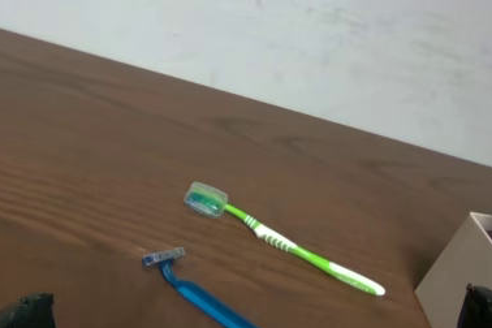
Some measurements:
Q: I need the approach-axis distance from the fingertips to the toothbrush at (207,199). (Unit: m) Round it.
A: 0.25 metres
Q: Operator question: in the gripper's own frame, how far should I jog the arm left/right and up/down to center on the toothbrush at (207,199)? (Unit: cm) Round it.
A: Left: 4 centimetres and down: 12 centimetres
